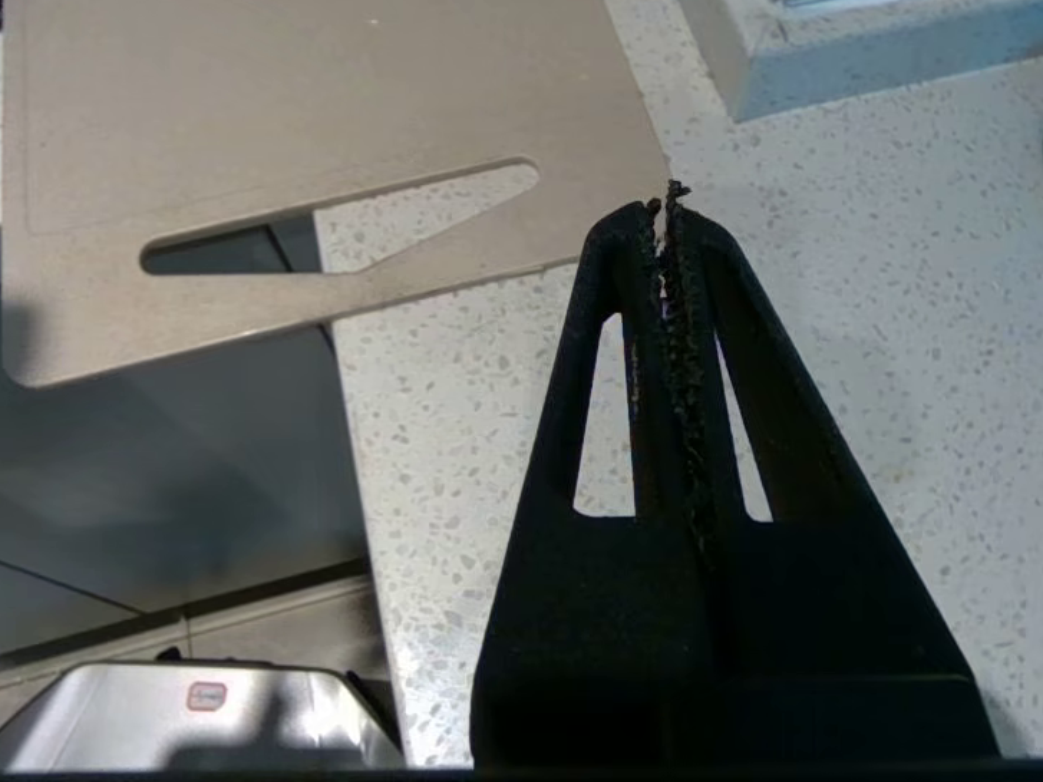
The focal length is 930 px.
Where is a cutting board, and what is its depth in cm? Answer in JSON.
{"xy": [280, 6], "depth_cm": 40.0}
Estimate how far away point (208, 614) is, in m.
1.154
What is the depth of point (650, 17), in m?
0.398
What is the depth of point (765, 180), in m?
0.364
